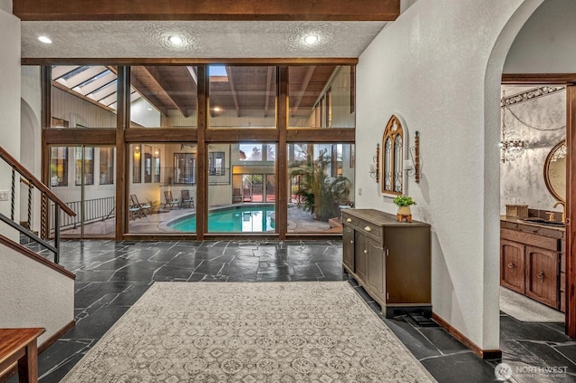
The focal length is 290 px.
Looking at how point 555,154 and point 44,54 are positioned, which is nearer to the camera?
point 555,154

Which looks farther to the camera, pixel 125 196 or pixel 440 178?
pixel 125 196

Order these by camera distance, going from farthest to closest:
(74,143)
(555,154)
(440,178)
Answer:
1. (74,143)
2. (555,154)
3. (440,178)

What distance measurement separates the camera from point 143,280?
4205mm

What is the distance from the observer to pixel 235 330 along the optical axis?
2.80 m

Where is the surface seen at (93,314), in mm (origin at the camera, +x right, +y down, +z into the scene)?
(-2108, 1337, 3147)

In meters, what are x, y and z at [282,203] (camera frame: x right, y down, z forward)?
(-0.14, 0.28, 6.87)

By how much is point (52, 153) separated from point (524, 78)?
8.85 metres

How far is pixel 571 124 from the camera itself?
104 inches

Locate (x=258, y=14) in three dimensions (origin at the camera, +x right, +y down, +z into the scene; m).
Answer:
(-0.39, -2.38, 3.89)

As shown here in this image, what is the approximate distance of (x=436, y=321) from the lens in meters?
3.01

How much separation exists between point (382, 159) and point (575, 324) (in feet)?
8.78

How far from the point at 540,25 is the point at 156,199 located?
747 cm

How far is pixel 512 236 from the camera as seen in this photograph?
373 centimetres

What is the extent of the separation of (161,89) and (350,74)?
443 cm

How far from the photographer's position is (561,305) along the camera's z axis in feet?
10.4

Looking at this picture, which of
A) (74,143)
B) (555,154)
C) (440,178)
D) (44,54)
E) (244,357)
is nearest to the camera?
(244,357)

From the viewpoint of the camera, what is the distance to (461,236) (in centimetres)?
266

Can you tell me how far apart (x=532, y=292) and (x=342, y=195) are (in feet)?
13.4

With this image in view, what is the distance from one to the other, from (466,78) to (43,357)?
4305 mm

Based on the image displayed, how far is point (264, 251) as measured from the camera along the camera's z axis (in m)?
5.86

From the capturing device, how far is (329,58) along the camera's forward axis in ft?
17.6

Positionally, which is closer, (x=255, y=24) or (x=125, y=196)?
(x=255, y=24)
